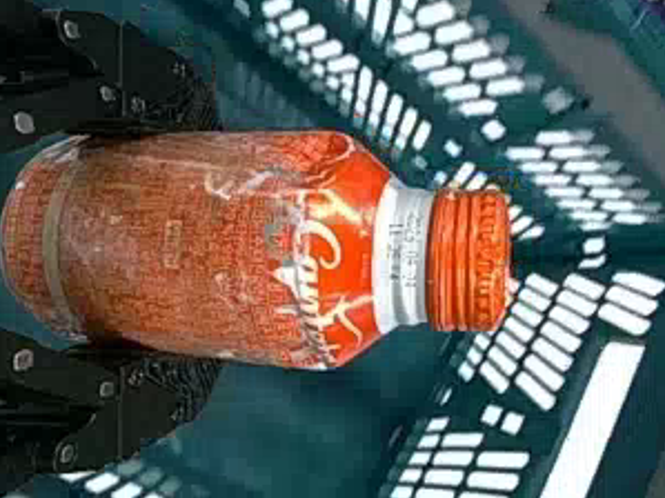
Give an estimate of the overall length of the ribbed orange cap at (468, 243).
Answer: I'd guess 1.5 in.
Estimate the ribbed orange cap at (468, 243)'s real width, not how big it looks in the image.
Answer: Approximately 0.8 in.
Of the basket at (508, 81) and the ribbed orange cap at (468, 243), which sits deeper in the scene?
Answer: The more distant is the basket.
